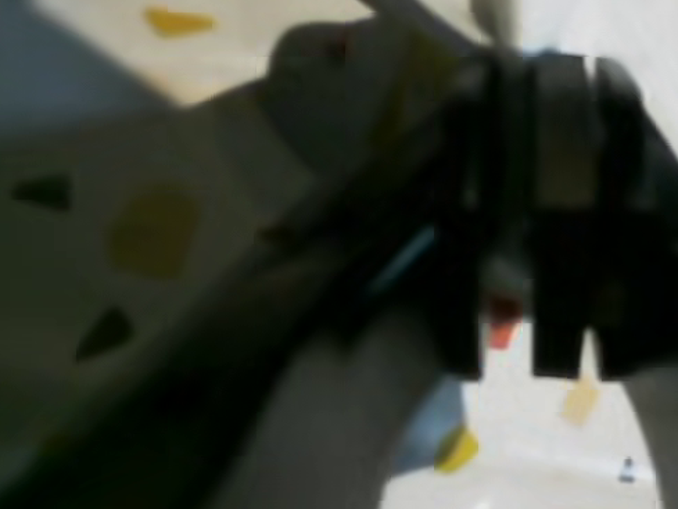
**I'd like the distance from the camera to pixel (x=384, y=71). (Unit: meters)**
0.124 m.

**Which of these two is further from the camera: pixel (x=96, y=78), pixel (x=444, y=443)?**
Pixel (x=444, y=443).

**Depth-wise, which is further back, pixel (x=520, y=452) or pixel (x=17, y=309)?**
Pixel (x=520, y=452).

